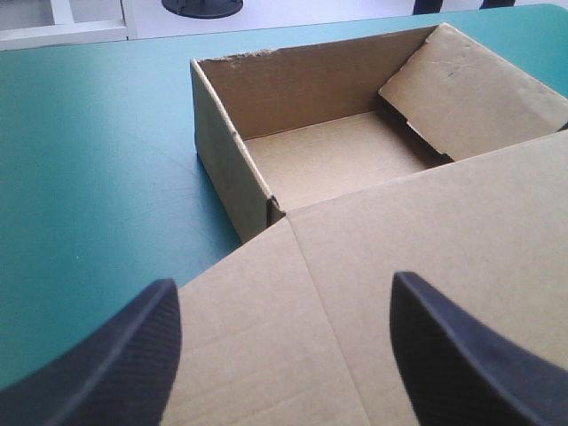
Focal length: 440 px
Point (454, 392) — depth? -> Around 3.2 in
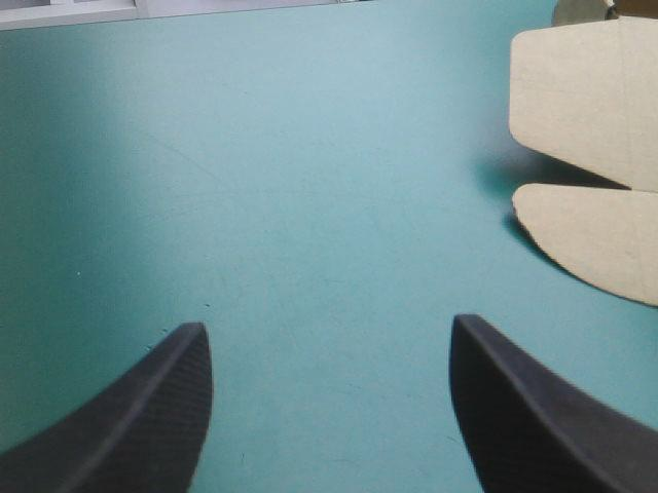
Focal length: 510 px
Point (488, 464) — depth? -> Around 3.9 in
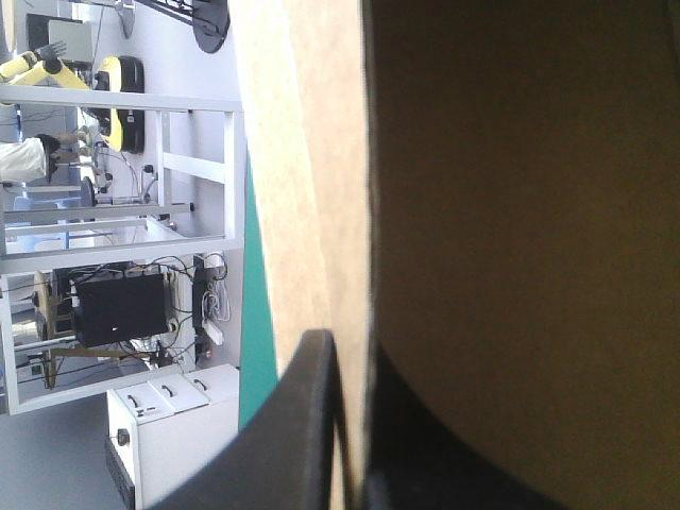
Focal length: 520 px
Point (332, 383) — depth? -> Around 3.8 in
